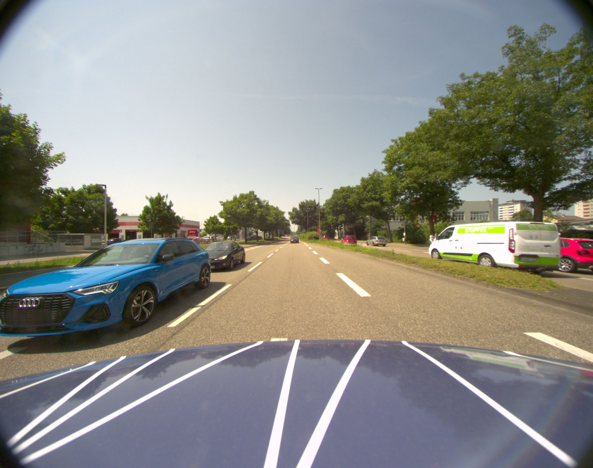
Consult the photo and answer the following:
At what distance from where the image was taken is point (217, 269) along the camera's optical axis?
9.30m

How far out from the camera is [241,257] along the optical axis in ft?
38.6

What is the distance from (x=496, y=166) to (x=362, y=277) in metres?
15.7

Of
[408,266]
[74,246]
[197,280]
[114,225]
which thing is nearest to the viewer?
[197,280]

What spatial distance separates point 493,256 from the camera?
780cm

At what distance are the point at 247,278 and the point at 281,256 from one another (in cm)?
810

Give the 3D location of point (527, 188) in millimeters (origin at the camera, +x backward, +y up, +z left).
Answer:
(-15700, 3601, -17352)

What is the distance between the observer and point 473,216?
225 ft

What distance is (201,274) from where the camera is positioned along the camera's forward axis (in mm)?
6267

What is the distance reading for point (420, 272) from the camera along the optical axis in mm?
8440

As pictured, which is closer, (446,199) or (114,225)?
(446,199)

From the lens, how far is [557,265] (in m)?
6.12

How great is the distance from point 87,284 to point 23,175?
35.0ft

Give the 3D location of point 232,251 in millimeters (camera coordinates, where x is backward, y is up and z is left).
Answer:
(-10542, -784, 3310)

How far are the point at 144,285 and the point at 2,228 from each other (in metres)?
11.5

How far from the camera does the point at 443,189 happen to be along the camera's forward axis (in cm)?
2379

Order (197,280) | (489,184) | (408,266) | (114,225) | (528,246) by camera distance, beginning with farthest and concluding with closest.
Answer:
(114,225), (489,184), (408,266), (528,246), (197,280)

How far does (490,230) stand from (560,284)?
2465 millimetres

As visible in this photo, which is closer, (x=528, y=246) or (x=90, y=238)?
(x=528, y=246)

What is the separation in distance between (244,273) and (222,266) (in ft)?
3.45

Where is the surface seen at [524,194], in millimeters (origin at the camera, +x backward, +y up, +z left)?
(-16401, 3284, -17895)

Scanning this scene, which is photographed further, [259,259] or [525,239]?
[259,259]

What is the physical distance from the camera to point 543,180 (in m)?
14.5
